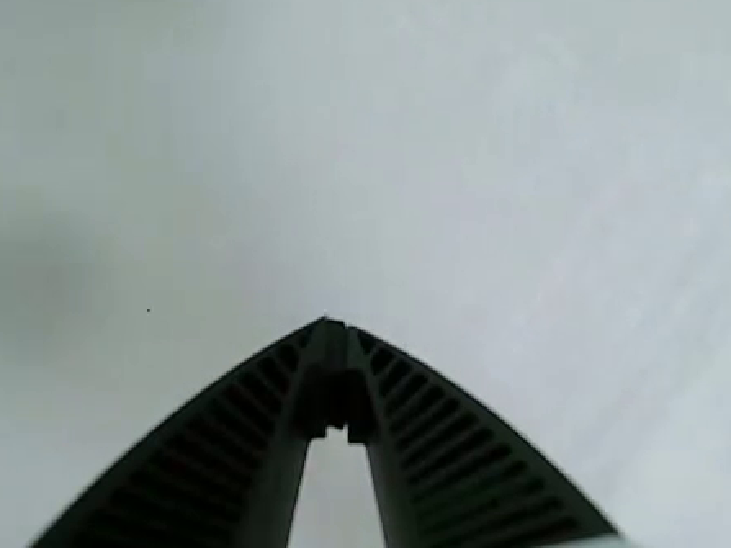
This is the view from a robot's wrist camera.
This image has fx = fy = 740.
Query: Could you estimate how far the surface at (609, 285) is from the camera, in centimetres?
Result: Approx. 20.4cm.
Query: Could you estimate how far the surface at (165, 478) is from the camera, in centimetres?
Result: Approx. 9.3cm.
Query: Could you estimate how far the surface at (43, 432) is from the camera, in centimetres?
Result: Approx. 23.3cm.
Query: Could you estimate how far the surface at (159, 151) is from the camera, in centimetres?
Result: Approx. 20.1cm.
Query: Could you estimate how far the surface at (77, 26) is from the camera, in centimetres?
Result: Approx. 19.2cm.
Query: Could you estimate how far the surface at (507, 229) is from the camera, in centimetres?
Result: Approx. 20.1cm.
